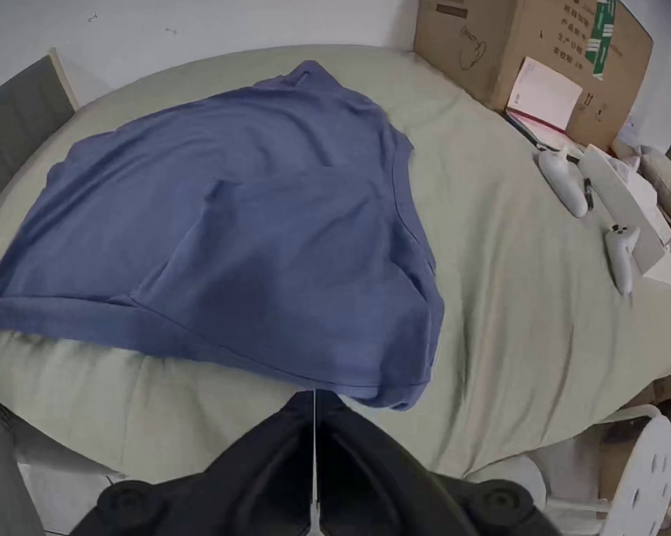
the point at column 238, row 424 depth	0.143 metres
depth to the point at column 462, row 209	0.259 metres
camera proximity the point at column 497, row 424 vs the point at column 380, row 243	the point at column 497, row 424
